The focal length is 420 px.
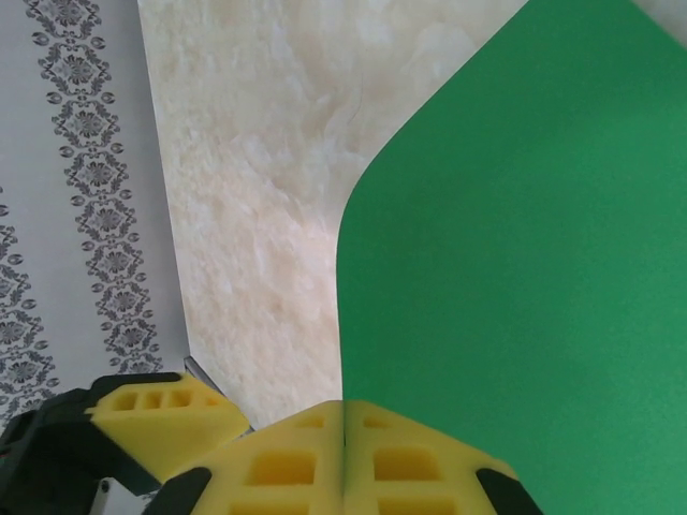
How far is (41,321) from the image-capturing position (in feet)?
1.74

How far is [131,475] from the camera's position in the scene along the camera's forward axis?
0.18 meters

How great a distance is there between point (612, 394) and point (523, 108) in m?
0.11

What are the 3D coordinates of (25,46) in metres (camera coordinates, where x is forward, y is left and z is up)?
(0.443, 0.338, 0.229)

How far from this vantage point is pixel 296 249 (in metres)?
0.32

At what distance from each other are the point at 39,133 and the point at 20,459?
17.64 inches

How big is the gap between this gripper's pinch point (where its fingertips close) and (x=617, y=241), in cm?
11.1

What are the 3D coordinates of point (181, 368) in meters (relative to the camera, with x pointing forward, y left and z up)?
(0.671, 0.259, -0.170)

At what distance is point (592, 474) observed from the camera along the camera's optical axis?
16.7cm

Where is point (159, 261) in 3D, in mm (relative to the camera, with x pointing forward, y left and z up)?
(596, 262, 1)

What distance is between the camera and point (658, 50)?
12.4 centimetres

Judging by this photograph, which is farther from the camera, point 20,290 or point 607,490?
point 20,290

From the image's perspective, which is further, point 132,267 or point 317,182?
point 132,267

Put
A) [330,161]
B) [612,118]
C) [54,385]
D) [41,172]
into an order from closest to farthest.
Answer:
[612,118] → [330,161] → [41,172] → [54,385]

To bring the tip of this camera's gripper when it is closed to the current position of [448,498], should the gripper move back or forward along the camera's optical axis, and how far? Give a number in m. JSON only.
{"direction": "back", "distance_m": 0.036}

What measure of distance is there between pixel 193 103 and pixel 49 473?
345mm

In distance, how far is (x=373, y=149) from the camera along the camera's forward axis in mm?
235

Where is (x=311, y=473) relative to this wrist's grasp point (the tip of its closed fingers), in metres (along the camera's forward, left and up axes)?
(-0.022, 0.006, -0.001)

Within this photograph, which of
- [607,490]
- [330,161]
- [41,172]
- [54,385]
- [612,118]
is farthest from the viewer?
[54,385]

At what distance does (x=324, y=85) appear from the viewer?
253mm

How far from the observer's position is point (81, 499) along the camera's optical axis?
0.572ft

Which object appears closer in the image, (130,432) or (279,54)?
(130,432)

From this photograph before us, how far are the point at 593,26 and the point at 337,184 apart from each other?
0.16m

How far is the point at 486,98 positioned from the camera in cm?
15.8

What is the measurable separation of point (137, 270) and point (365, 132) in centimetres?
46.5

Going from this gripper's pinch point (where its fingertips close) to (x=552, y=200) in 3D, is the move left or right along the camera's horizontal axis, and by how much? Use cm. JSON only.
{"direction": "right", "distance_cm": 7.3}

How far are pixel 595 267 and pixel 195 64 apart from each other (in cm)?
37.6
